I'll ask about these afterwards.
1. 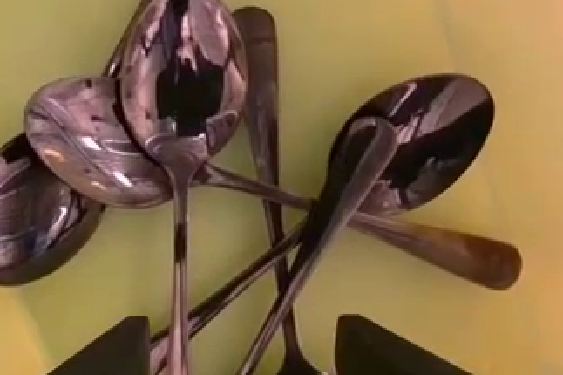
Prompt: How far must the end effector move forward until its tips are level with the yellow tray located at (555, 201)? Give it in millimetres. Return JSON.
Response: {"result_mm": 97}

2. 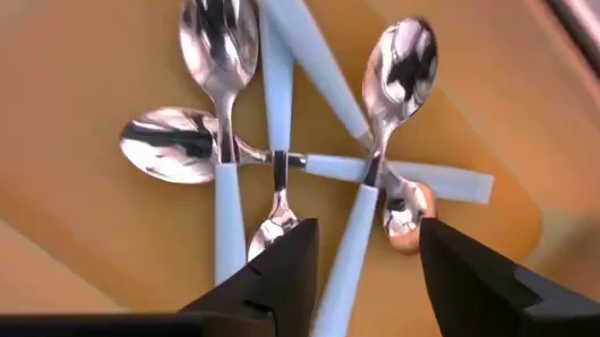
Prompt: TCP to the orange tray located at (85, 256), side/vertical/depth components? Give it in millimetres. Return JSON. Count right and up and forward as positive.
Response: {"right_mm": -113, "up_mm": -24, "forward_mm": 29}

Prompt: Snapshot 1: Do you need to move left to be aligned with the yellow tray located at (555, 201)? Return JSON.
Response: {"result": false}

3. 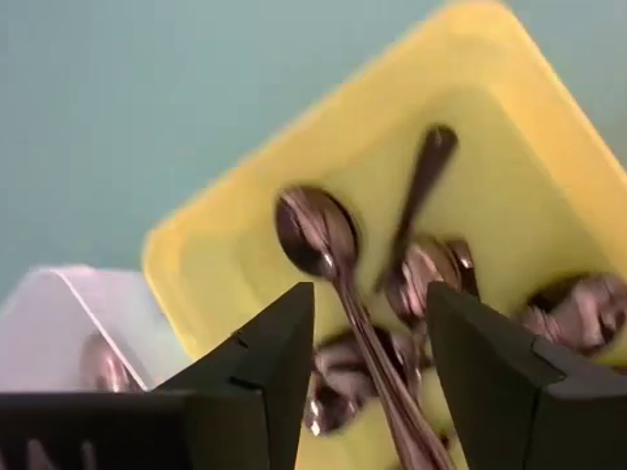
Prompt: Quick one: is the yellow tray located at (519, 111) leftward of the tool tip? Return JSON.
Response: {"result": false}

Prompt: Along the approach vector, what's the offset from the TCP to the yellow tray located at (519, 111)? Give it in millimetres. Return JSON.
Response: {"result_mm": 111}

